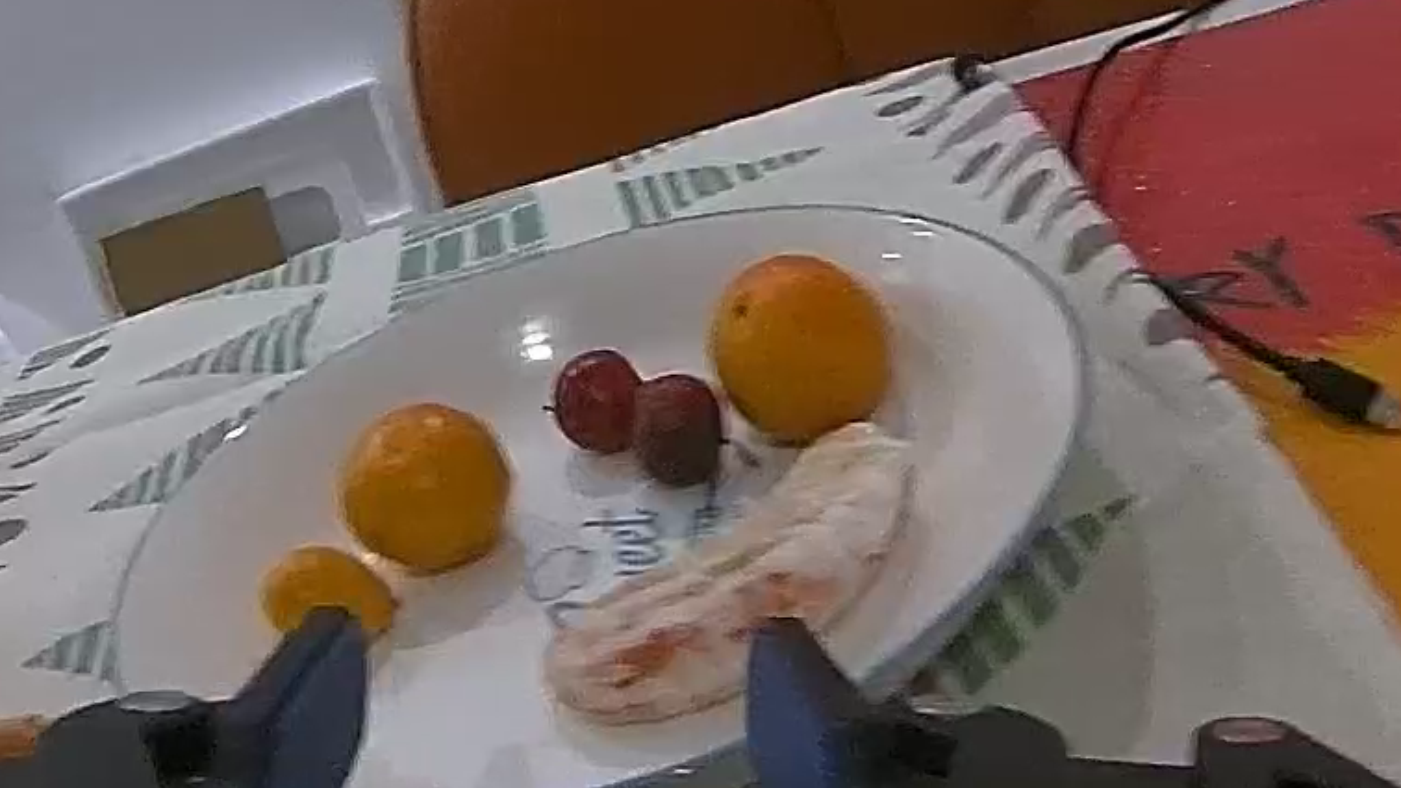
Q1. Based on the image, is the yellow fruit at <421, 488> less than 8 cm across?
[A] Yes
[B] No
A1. A

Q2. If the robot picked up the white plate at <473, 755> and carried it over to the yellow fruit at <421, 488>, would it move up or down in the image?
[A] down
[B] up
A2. B

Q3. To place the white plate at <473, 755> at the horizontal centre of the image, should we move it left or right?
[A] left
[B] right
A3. B

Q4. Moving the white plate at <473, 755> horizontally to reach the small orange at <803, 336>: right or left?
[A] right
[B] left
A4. A

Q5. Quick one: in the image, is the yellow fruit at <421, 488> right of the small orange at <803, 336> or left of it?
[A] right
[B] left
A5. B

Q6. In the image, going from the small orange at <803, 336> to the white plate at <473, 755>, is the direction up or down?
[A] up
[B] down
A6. B

